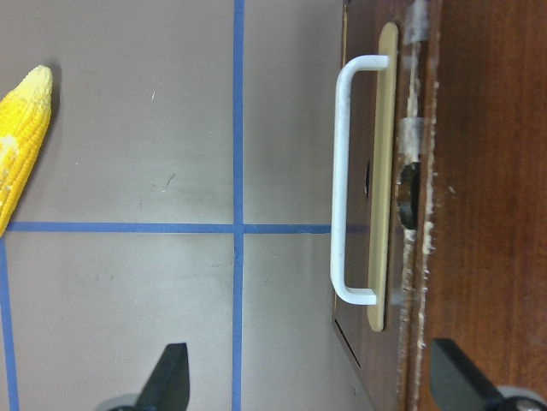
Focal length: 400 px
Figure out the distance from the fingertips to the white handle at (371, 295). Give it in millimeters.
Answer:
approximately 132 millimeters
